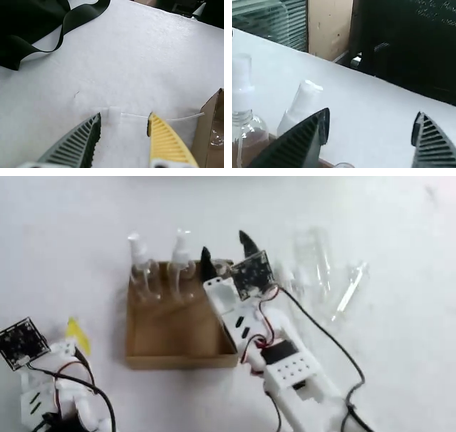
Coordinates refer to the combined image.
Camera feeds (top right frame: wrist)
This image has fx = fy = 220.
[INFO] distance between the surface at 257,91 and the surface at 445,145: 35.1 cm.
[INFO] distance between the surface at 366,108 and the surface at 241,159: 22.4 cm.
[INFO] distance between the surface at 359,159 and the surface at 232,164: 15.4 cm.
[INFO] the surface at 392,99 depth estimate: 40.0 cm.
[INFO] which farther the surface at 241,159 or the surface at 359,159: The surface at 359,159.
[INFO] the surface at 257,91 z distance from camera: 39.1 cm.
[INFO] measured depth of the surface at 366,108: 37.6 cm.
